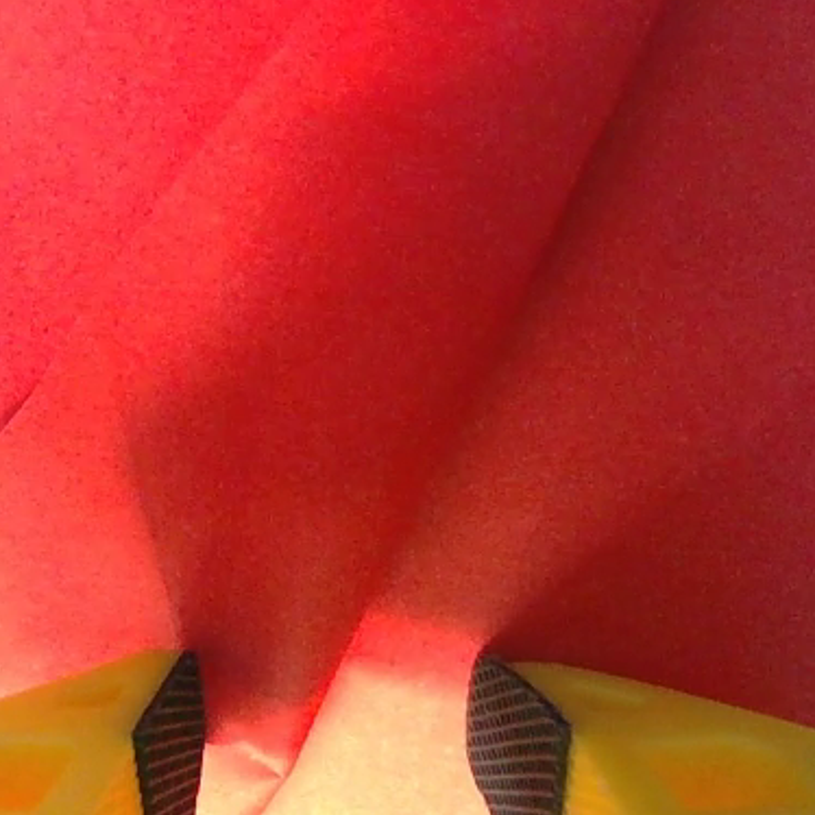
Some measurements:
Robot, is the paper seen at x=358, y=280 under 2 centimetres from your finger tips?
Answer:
No
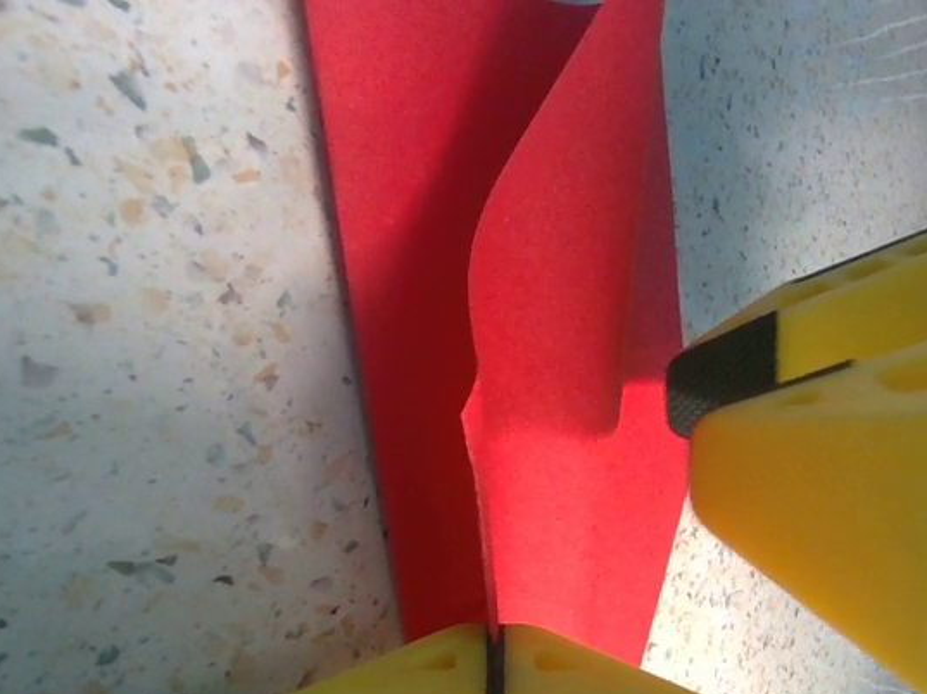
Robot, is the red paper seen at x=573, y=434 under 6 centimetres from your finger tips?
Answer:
Yes
